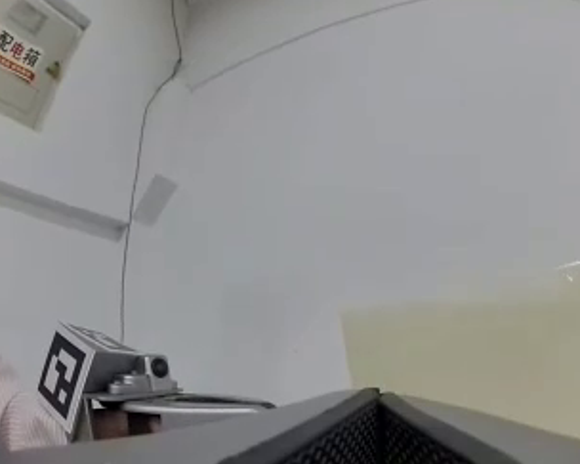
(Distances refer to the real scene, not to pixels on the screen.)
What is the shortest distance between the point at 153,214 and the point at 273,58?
0.702 m

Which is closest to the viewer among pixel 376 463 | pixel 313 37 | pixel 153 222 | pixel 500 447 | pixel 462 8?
pixel 500 447

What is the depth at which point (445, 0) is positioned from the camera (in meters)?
0.740

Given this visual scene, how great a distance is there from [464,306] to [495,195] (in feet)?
1.751

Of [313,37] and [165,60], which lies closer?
[313,37]

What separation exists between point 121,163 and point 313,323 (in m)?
0.844

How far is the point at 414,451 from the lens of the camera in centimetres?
7.0

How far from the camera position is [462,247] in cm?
58.0

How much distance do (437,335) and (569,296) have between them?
0.351 ft

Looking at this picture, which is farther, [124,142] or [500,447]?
[124,142]

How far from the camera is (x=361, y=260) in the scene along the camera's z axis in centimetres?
69.3

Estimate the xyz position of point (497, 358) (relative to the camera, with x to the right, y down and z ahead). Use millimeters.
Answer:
(148, 96, 164)

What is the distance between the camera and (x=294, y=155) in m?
0.852

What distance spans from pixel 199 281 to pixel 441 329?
32.54 inches

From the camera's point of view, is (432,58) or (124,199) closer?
(432,58)

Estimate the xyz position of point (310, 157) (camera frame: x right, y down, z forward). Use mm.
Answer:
(52, -214, 826)

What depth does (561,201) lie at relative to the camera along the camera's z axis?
47.7cm

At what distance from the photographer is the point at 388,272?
656 mm

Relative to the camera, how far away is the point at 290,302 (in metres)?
0.760

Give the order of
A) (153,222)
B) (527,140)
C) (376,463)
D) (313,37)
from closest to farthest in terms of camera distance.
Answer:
(376,463) < (527,140) < (313,37) < (153,222)

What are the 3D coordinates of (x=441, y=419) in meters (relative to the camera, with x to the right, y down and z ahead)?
(0.044, 0.059, 0.071)

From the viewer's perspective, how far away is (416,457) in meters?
0.069

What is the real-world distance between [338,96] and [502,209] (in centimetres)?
57.8
